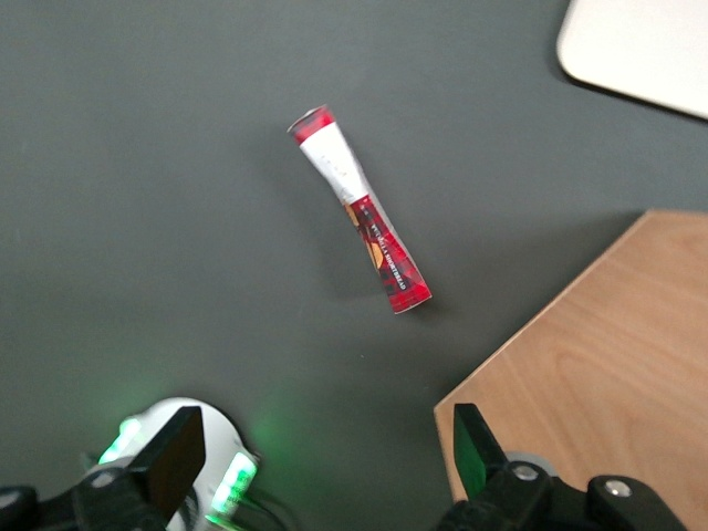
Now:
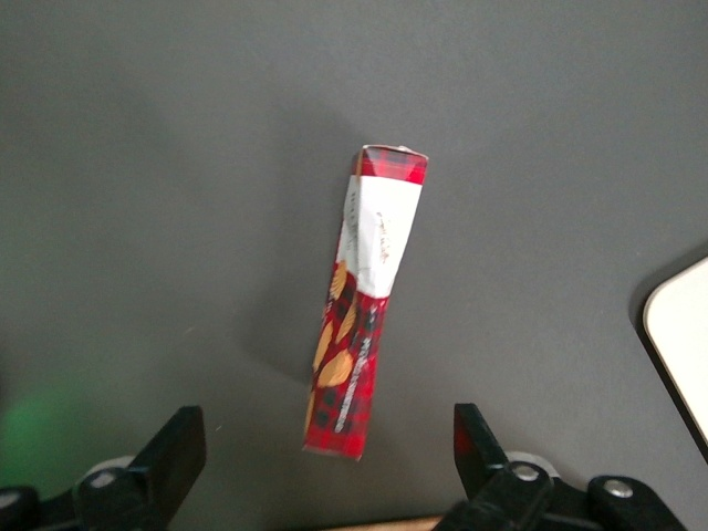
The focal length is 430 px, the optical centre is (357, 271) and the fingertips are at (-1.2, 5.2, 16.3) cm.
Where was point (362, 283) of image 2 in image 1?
[347, 199]
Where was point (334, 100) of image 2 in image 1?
[268, 118]
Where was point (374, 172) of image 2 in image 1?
[304, 137]
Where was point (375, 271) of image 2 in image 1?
[346, 187]
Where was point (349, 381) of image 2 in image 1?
[384, 256]
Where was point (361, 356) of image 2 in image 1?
[378, 238]
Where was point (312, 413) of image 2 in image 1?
[387, 293]
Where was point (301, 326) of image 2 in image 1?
[357, 259]
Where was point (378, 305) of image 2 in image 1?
[363, 203]
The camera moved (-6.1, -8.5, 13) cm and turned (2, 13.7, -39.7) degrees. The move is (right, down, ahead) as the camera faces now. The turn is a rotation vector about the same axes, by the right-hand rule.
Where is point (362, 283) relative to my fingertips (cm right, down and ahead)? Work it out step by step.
In image 1: (347, 199)
Lens distortion: small
Without the rotation = (347, 199) rotated by (-2, -13.7, 39.7) degrees = (295, 188)
Parallax in y = 188 - 283 = -95 px
Pixels from centre = 188 - 271 = -83 px
Depth = (focal length × move down - pixels from centre × move ahead) / parallax = (430 × (-8.5) - (-83) × 13) / (-95) = (-3655 - (-1079)) / (-95) = -2576 / (-95) = 27.1 cm
Right of the camera = (x - centre x) × depth / focal length = (362 - 357) × 27.1 / 430 = 0.3 cm
Down from the camera = (y - centre y) × depth / focal length = (283 - 271) × 27.1 / 430 = 0.8 cm
Offset = (right, down, depth) - fingertips = (0.3, 0.8, 27.1) - (-1.2, 5.2, 16.3) = (1.5, -4.4, 10.8) cm
If I closed now, would that point be between the fingertips? no
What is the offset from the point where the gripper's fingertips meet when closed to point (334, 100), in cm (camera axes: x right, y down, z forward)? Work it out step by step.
In image 1: (268, 118)
Lens distortion: small
Without the rotation = (268, 118) rotated by (-2, -13.7, 39.7) degrees = (286, 70)
Parallax in x = 286 - 334 = -48 px
Pixels from centre = 286 - 357 = -71 px
Depth = (focal length × move right - pixels from centre × move ahead) / parallax = (430 × (-6.1) - (-71) × 13) / (-48) = (-2623 - (-923)) / (-48) = -1700 / (-48) = 35.4 cm
Right of the camera = (x - centre x) × depth / focal length = (334 - 357) × 35.4 / 430 = -1.9 cm
Down from the camera = (y - centre y) × depth / focal length = (100 - 271) × 35.4 / 430 = -14.1 cm
Offset = (right, down, depth) - fingertips = (-1.9, -14.1, 35.4) - (-1.2, 5.2, 16.3) = (-0.7, -19.3, 19.1) cm
If I closed now, would that point be between the fingertips? no
